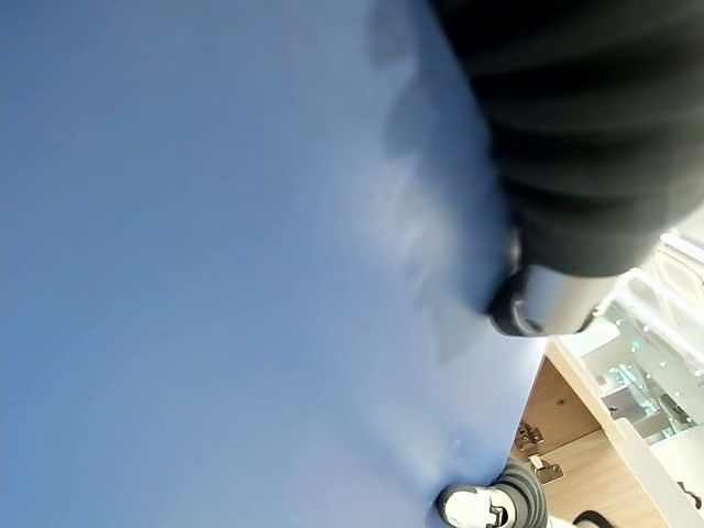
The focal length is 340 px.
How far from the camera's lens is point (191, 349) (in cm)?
10.0

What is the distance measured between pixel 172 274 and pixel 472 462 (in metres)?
0.18

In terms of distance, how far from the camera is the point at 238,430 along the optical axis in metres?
0.12

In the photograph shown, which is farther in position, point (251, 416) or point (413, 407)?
point (413, 407)

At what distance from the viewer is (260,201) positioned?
0.09 m

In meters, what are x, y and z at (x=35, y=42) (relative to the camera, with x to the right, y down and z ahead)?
(-0.063, -0.047, 0.067)

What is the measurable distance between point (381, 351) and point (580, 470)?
57.2cm

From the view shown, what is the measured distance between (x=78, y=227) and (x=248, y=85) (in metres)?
0.05

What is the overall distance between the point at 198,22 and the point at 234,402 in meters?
0.10

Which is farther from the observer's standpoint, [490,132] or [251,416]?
[251,416]

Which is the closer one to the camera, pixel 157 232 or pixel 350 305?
pixel 157 232

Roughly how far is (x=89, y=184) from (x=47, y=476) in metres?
0.08

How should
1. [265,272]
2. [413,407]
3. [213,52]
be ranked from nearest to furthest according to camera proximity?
1. [213,52]
2. [265,272]
3. [413,407]

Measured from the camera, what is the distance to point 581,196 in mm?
57

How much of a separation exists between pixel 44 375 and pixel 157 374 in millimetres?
25

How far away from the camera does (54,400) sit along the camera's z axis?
0.09m

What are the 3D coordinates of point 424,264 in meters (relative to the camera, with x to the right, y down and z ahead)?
(0.023, -0.007, 0.122)

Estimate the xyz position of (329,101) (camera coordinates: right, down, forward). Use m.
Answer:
(-0.008, -0.047, 0.090)

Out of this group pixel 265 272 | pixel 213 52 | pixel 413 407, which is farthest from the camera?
pixel 413 407

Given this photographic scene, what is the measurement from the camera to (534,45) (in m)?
0.06

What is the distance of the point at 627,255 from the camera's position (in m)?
0.06

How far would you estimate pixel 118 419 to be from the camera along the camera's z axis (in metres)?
0.10

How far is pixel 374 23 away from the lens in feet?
0.28
